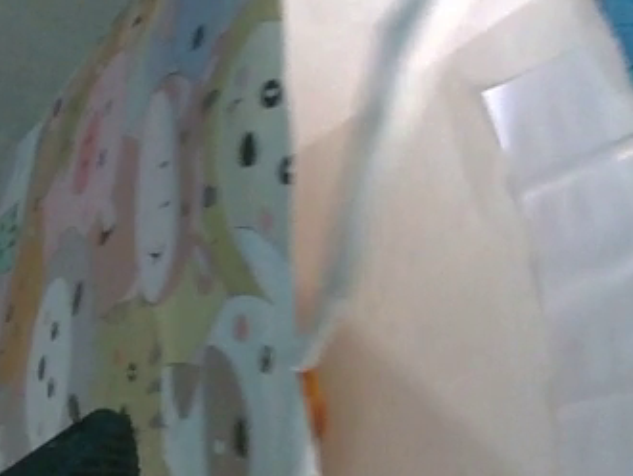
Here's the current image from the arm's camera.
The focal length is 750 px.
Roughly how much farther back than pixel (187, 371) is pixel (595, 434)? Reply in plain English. Roughly 6.2 cm.
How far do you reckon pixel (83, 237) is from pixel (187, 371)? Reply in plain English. Best guess: 8.2 cm.
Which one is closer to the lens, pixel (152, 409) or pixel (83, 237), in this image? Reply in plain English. Pixel (152, 409) is closer to the camera.
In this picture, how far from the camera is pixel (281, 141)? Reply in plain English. The depth is 13.5 cm.
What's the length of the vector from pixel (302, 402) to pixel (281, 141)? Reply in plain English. Roughly 4.5 cm.
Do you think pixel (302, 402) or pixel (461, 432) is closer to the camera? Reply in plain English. Pixel (302, 402), it seems.
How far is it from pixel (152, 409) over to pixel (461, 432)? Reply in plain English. ~12.8 cm
